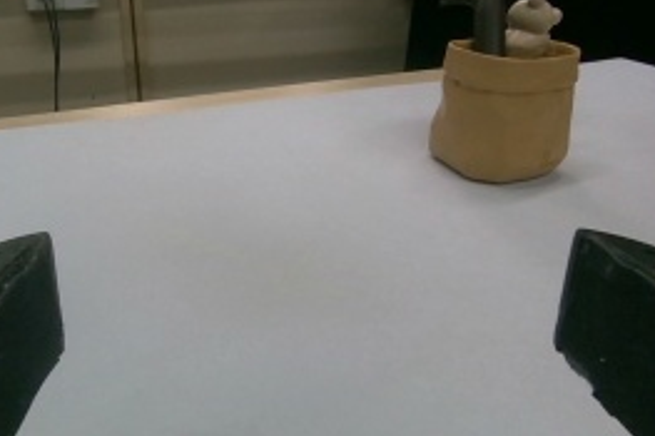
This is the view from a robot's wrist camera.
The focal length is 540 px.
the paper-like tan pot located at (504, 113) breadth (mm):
78
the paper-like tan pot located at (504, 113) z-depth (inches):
12
